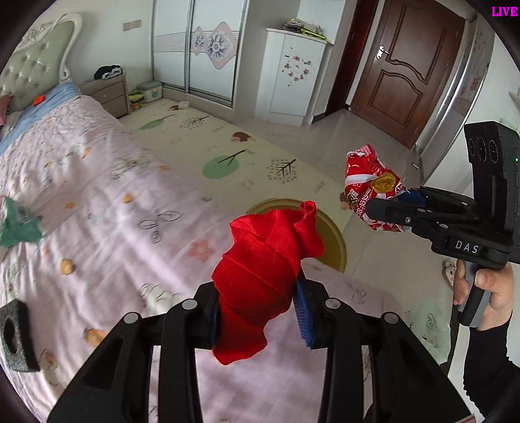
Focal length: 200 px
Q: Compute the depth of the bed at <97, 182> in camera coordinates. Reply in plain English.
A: About 17.6 centimeters from the camera.
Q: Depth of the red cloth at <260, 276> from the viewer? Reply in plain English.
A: I'd say 8.9 centimeters.
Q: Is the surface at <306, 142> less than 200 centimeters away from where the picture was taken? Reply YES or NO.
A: YES
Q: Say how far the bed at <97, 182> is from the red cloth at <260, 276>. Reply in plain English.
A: 22.3 centimeters or so.
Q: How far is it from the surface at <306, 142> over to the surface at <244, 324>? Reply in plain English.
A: Approximately 141.8 centimeters.
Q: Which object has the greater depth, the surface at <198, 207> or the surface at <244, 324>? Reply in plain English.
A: Looks like the surface at <198, 207>.
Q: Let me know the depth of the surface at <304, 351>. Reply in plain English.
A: The depth is 10.8 centimeters.
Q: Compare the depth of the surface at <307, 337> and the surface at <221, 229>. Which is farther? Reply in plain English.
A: Looks like the surface at <221, 229>.
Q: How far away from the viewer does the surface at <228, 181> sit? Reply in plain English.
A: It's about 94.6 centimeters away.
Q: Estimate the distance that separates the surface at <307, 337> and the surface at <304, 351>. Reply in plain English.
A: I'd say 5.5 centimeters.
